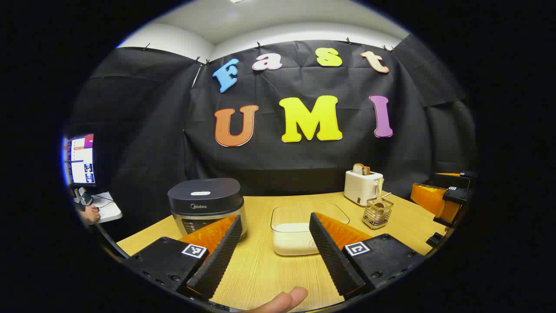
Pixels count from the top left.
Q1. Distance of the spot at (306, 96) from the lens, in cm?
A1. 68.4 cm

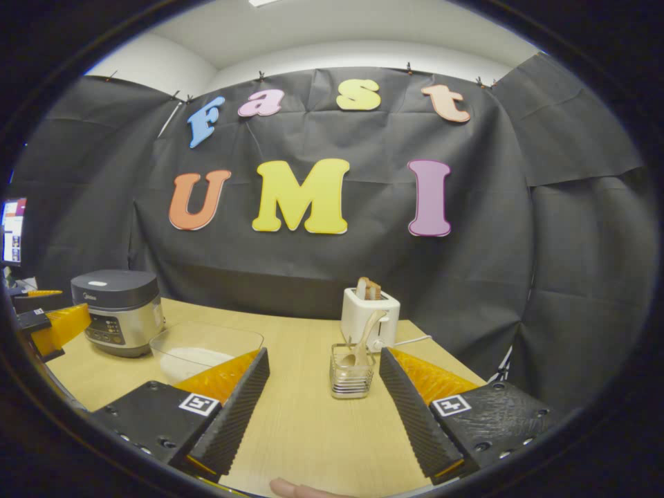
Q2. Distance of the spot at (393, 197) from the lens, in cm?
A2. 71.8 cm

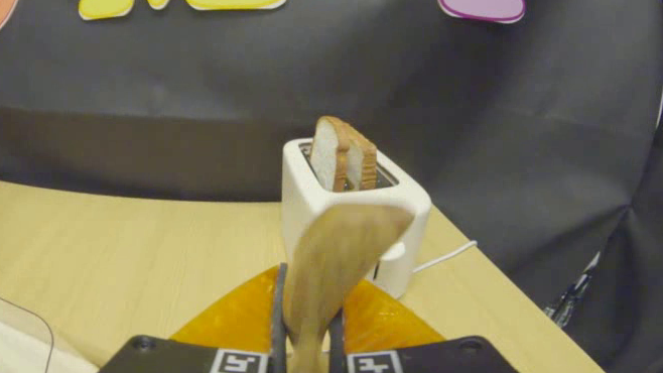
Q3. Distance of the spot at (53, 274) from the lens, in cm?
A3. 30.2 cm

